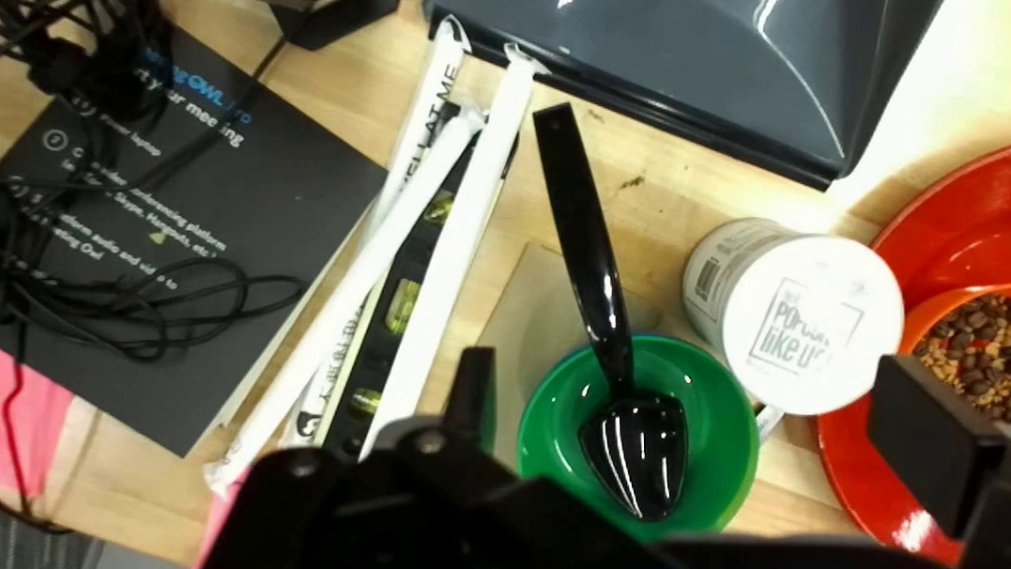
### If the white strip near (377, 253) slides right in the image, does the sideways gap between it and the white canister get smaller?
yes

### Would it be false to say the white canister is to the left of the white strip from the camera's view?
yes

### Would turning the camera left swing it away from or toward the green bowl near (678, 371)?
away from

